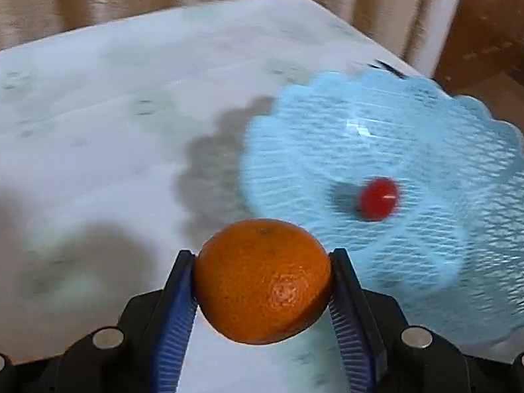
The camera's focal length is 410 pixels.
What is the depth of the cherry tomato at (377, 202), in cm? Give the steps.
Physical size ≈ 2.9 cm
Edges: (373, 221), (384, 177)
Apparent size = sqrt((384 - 373)^2 + (221 - 177)^2) = 45 px
Distance = focal length * physical size / apparent size = 410 * 2.9 / 45 = 26.4 cm
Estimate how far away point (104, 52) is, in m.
0.382
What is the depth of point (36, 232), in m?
0.233
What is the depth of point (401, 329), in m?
0.077
